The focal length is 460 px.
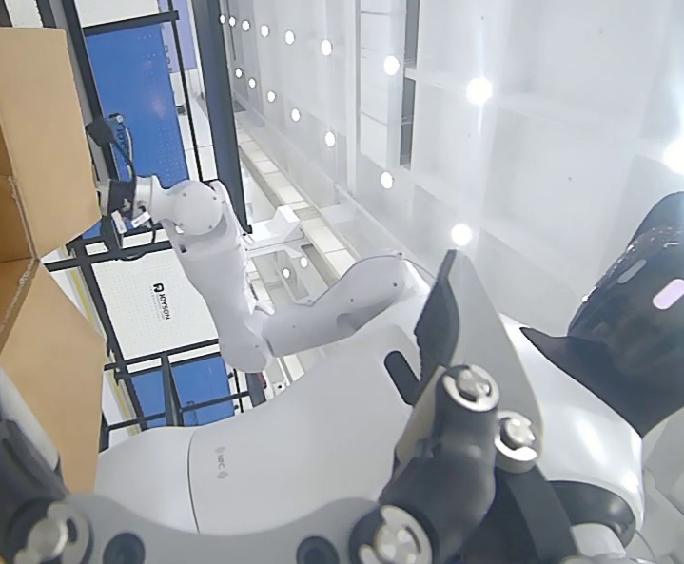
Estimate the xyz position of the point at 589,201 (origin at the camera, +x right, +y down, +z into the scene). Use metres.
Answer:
(2.358, -0.798, 4.983)

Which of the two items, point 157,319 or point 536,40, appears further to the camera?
point 536,40

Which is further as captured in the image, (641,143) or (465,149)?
(465,149)

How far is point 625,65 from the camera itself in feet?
14.588

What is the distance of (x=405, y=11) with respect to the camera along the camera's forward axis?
19.879 ft

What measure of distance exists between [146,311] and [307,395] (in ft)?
10.650

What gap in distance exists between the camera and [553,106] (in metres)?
4.938

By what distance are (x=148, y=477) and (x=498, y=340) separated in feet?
1.685

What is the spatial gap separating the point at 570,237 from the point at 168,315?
4099 millimetres

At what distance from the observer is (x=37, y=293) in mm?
370

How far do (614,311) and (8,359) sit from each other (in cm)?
60.9

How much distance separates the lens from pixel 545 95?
5.023 meters

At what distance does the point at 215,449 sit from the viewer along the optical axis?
53.2 cm

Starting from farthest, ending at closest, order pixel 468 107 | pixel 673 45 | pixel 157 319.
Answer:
1. pixel 468 107
2. pixel 673 45
3. pixel 157 319

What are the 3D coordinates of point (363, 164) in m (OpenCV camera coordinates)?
(0.361, -1.893, 7.505)

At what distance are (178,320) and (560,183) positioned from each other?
4.057 meters

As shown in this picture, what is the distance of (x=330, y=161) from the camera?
8.007 meters

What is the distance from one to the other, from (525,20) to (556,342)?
529.6cm

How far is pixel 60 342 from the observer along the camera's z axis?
0.371 metres

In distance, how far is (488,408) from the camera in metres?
0.090

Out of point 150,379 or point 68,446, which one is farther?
point 150,379

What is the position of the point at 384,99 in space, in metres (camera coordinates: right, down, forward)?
(0.647, -2.669, 6.790)

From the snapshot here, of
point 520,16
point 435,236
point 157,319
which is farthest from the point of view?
point 435,236
